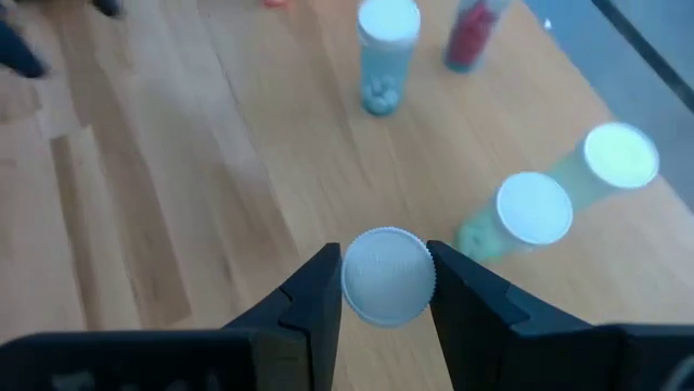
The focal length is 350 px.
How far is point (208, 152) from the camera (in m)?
0.358
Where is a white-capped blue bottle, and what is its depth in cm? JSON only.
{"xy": [388, 22], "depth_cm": 14.8}
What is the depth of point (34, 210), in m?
0.338
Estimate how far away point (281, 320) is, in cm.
6.1
